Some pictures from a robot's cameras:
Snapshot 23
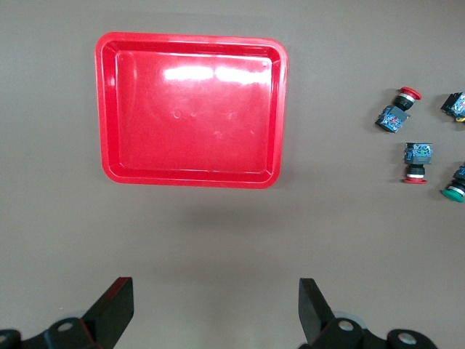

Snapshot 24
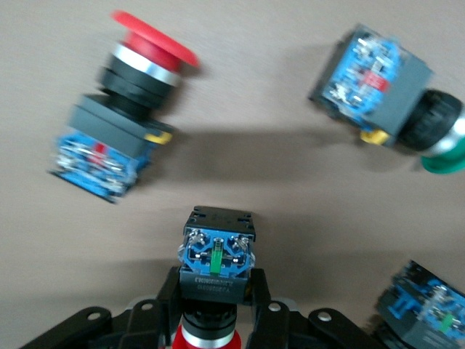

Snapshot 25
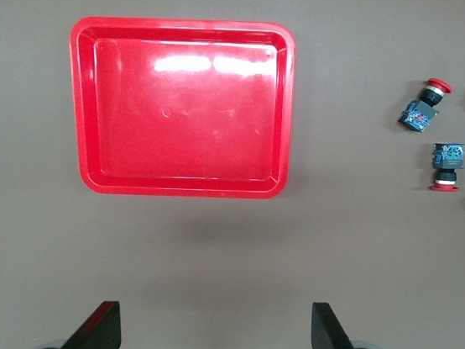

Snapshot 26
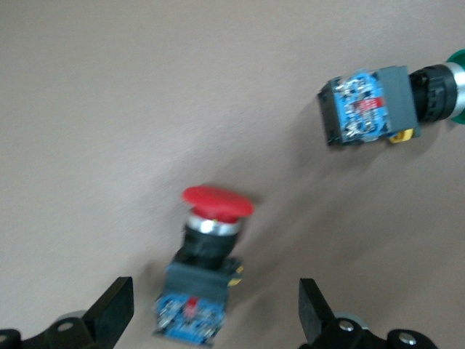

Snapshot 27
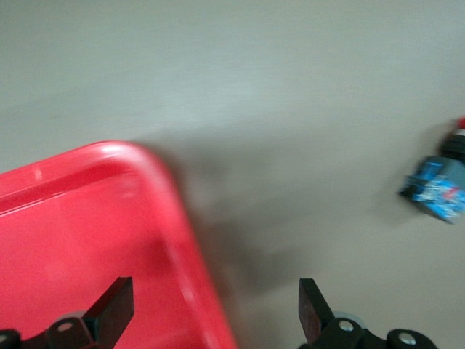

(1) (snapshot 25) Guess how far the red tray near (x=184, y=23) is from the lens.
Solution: 472 millimeters
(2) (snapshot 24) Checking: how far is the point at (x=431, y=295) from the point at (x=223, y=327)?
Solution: 114 millimeters
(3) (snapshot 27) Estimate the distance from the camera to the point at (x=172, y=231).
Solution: 187 millimeters
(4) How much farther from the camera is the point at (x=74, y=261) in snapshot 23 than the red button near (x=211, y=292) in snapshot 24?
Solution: 467 millimeters
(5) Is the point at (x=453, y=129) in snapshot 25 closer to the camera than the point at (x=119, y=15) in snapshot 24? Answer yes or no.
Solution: no
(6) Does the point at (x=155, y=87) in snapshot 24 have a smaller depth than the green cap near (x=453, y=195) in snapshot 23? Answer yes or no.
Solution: yes
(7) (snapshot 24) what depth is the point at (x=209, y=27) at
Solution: 140 millimeters
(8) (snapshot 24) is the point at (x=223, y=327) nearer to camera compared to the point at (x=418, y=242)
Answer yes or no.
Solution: yes
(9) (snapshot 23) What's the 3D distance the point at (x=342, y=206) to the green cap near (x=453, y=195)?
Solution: 209 millimeters
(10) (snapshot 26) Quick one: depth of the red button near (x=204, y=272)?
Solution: 141 millimeters
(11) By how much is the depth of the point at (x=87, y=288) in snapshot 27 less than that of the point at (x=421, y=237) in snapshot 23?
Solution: 372 millimeters
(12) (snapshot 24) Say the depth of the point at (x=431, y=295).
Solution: 152 millimeters
